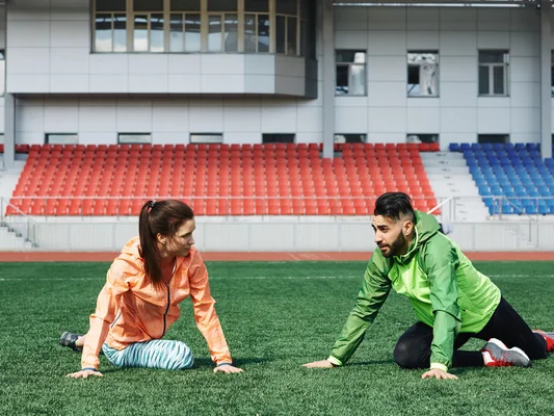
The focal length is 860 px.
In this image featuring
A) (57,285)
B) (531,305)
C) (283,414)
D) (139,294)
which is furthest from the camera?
(57,285)

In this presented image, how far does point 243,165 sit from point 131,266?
2490 centimetres

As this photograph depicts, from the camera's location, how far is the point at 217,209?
2678cm

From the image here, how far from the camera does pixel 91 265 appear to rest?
20.3 metres

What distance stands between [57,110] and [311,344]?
88.1ft

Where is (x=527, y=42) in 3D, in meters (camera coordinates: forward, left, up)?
(33.41, -9.72, 6.43)

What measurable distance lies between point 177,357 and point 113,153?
85.4 feet

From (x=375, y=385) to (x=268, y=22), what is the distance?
2711 cm

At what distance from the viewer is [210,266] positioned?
19.8m

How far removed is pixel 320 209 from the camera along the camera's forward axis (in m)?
27.2

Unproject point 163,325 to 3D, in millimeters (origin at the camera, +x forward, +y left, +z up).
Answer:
(5968, 782, -808)

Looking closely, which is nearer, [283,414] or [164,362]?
[283,414]

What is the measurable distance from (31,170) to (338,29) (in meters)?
12.5

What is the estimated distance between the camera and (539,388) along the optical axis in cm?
515

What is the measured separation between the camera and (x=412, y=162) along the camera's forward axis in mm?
31145

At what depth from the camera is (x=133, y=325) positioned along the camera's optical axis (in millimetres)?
5958

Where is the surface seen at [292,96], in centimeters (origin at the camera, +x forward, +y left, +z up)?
(3212, -58, 416)

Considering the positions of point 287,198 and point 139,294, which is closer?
point 139,294

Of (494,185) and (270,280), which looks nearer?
(270,280)

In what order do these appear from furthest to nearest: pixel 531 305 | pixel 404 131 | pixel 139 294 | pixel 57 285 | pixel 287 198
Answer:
1. pixel 404 131
2. pixel 287 198
3. pixel 57 285
4. pixel 531 305
5. pixel 139 294

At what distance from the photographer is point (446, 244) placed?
5.44m

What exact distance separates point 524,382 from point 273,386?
5.12 ft

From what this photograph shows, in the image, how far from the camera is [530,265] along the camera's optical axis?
64.6 feet
